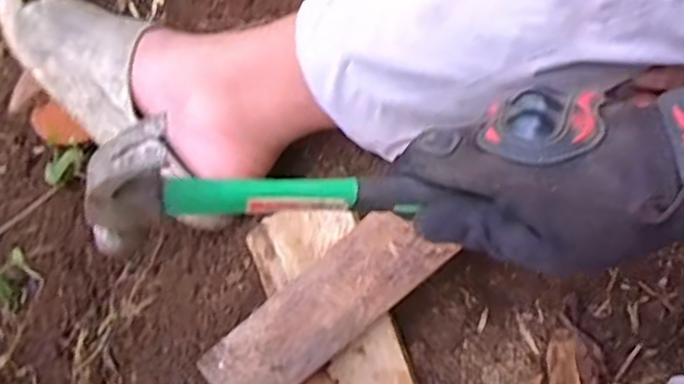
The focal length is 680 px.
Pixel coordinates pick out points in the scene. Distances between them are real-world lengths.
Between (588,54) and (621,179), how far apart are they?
124 millimetres

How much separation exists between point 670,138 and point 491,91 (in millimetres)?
143

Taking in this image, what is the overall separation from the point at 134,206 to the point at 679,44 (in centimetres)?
31.5

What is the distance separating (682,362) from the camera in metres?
0.482

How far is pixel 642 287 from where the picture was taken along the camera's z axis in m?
0.500

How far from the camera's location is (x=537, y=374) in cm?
49.4

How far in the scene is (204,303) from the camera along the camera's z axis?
552mm

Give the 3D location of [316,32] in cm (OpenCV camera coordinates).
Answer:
(-1.7, -11.1, 48.3)

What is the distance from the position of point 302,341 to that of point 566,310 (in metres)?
0.197

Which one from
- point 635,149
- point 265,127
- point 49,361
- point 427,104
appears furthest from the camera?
point 49,361

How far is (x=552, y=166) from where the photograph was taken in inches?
12.02

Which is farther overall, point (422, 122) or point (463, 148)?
point (422, 122)

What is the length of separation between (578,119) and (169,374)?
0.414 m

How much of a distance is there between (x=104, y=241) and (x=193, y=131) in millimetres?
213

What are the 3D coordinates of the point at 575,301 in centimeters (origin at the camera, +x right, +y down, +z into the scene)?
(17.6, 8.2, 50.1)

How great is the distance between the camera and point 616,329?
0.490 m

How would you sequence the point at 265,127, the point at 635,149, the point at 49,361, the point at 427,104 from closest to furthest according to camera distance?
the point at 635,149 → the point at 427,104 → the point at 265,127 → the point at 49,361

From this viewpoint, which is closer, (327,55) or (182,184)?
(182,184)

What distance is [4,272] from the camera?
72.0 centimetres

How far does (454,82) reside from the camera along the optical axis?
444 millimetres

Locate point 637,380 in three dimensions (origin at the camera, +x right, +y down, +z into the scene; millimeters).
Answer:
(214, 137, 479)

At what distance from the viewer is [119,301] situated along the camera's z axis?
611mm

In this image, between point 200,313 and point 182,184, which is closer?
point 182,184
